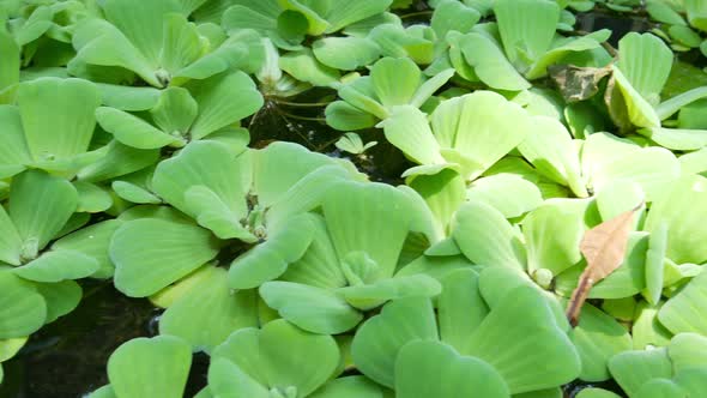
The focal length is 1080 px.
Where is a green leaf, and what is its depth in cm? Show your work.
Position in the image: (525, 343)
Opposite edges: (491, 309), (567, 381)
Size in pixels = √((567 - 491)² + (381 - 309)²) = 105 px
Actual size ≈ 5.5 cm
Distance from the camera = focal length · actual size / size in pixels = 1080 · 5.5 / 105 = 56.6 cm
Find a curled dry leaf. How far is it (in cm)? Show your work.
Position in the image: (600, 257)
Opposite edges: (567, 318), (641, 201)
Size in pixels = √((641 - 567)² + (318 - 201)²) = 138 px
Actual size ≈ 8.0 cm
Distance from the camera = focal length · actual size / size in pixels = 1080 · 8.0 / 138 = 62.6 cm
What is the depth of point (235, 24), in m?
0.847
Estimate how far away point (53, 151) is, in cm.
70.9
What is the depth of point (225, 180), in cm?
67.9
